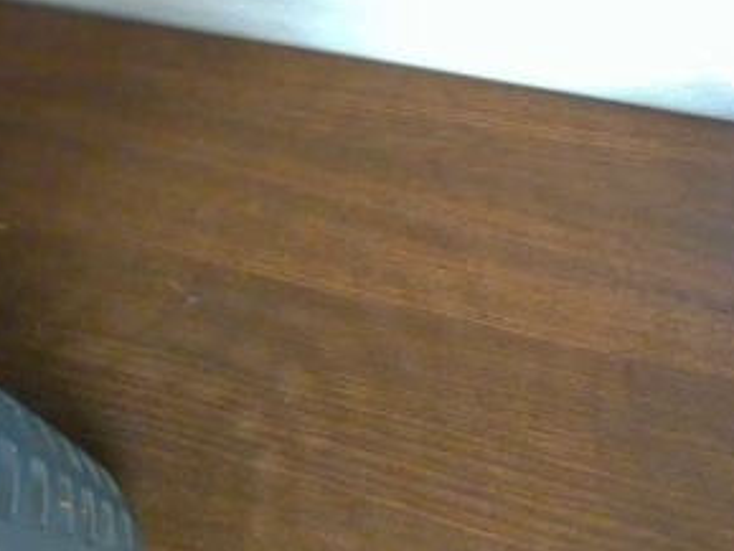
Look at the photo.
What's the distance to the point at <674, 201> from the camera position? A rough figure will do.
44 centimetres
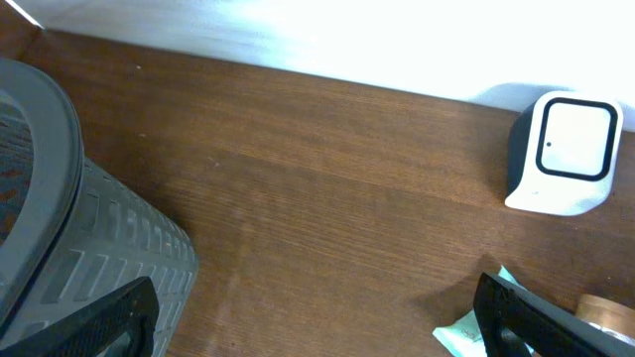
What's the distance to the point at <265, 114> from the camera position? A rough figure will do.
47 centimetres
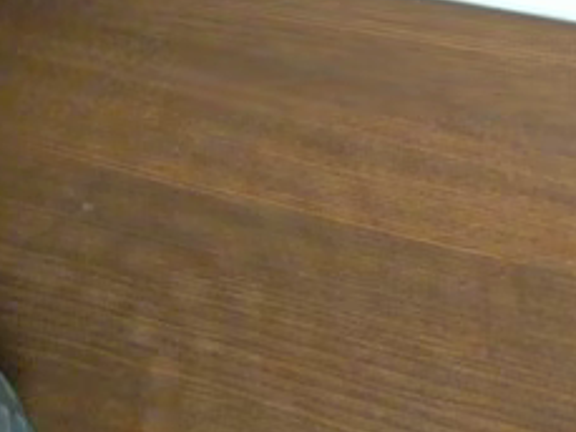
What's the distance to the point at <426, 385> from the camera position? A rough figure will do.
40 centimetres
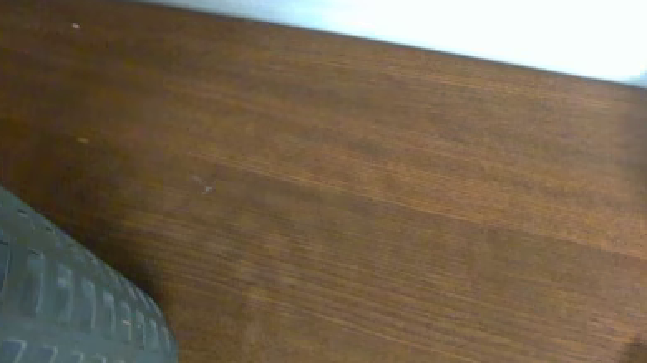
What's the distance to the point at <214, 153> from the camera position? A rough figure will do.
48 centimetres
